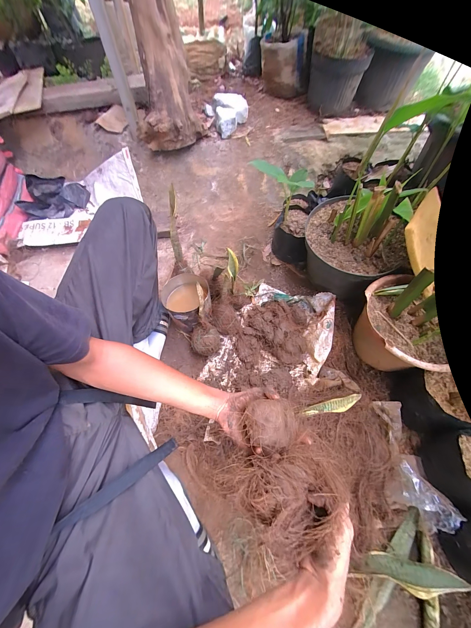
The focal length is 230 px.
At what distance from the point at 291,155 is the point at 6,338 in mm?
1213

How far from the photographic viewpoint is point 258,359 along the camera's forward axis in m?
0.744

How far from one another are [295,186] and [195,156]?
2.039 ft

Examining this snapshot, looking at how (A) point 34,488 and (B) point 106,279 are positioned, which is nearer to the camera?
(A) point 34,488

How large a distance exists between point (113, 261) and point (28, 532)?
0.417 meters

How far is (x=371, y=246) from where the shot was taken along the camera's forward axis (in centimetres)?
63.3

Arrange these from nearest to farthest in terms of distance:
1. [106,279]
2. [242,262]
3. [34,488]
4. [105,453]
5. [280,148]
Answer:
[34,488], [105,453], [106,279], [242,262], [280,148]

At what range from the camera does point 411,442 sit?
606mm

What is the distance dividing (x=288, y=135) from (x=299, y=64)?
0.406m

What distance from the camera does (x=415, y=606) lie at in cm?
47.6

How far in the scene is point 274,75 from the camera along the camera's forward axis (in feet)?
3.490

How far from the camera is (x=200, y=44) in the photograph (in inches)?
53.52

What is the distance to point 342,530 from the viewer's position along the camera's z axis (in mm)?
254

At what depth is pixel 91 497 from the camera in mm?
328

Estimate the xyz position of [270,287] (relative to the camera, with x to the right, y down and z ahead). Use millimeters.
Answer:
(137, -104, 873)

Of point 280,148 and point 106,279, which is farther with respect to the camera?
point 280,148

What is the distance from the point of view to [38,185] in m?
1.075

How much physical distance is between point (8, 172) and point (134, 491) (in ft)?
5.076

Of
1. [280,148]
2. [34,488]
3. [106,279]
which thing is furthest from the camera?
[280,148]

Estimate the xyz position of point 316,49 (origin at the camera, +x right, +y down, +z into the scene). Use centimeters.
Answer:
(32.9, -107.9, 92.3)

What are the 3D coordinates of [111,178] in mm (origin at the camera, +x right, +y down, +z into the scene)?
(-609, -663, 1108)

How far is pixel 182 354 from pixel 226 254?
453 millimetres
